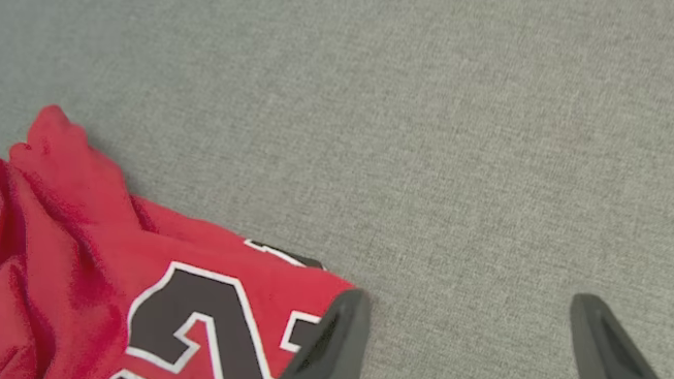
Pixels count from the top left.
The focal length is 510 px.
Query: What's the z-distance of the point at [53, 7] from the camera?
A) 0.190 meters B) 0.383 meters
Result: B
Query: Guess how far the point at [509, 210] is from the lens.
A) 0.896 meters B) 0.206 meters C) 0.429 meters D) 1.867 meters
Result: B
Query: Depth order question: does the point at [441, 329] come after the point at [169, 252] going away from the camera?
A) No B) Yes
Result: A
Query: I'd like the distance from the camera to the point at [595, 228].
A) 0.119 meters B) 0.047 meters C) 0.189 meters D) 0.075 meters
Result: C
